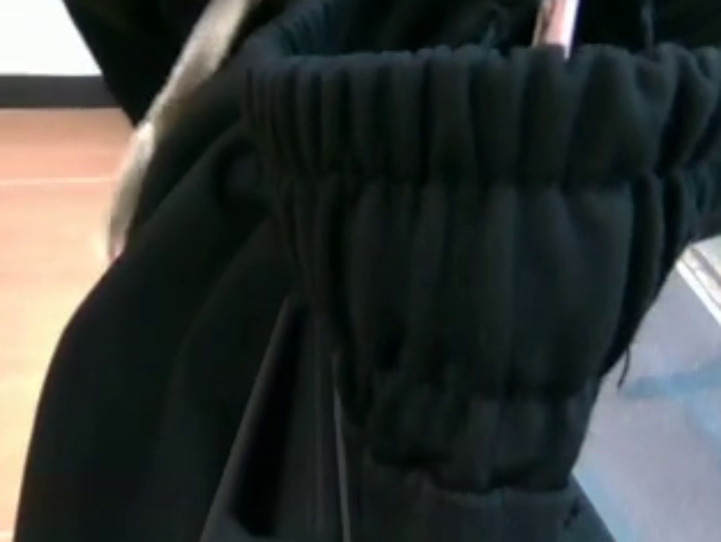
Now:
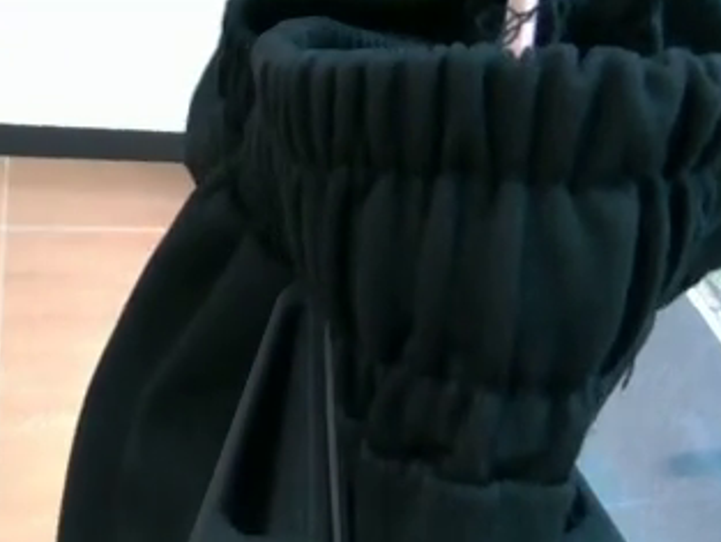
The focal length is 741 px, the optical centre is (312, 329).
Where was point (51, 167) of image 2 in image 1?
out of view
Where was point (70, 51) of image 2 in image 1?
out of view
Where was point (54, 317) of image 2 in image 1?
out of view
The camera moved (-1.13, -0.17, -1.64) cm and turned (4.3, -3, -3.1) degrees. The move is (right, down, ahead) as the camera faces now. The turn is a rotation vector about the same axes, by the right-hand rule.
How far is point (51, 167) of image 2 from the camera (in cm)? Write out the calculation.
Same point in image 1: out of view, so can't triangulate
Depth by eye ≈ 178.3 cm
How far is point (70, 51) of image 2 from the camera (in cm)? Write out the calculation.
Same point in image 1: out of view, so can't triangulate
Depth by eye ≈ 151.0 cm
